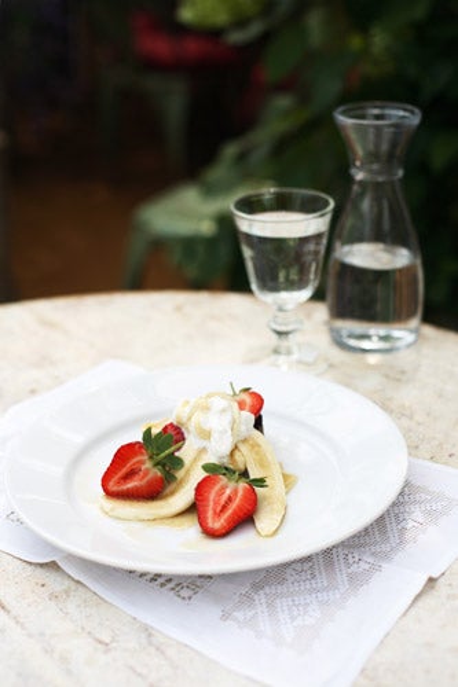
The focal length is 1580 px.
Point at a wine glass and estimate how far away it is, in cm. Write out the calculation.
Position in the image: (284, 256)
Endpoints: (281, 188), (288, 367)
Size in the image = √((288 - 281)² + (367 - 188)²) = 179 px
True size ≈ 14.1 cm
Depth = focal length × true size / size in the image = 1580 × 14.1 / 179 = 124.5 cm
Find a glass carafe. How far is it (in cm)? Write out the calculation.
Position in the image: (376, 234)
Endpoints: (373, 349), (376, 102)
Size in the image = √((376 - 373)² + (349 - 102)²) = 247 px
True size ≈ 20.2 cm
Depth = focal length × true size / size in the image = 1580 × 20.2 / 247 = 129.2 cm
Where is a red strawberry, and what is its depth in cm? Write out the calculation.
Position in the image: (142, 466)
Endpoints: (105, 492), (182, 443)
Size in the image = √((182 - 105)² + (492 - 443)²) = 91 px
True size ≈ 5.9 cm
Depth = focal length × true size / size in the image = 1580 × 5.9 / 91 = 102.4 cm
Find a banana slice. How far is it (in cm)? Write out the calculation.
Position in the image: (273, 480)
Endpoints: (255, 430), (274, 532)
Size in the image = √((274 - 255)² + (532 - 430)²) = 104 px
True size ≈ 6.7 cm
Depth = focal length × true size / size in the image = 1580 × 6.7 / 104 = 101.8 cm
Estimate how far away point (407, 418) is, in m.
1.17
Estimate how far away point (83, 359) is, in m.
1.29
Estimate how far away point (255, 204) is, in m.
1.27
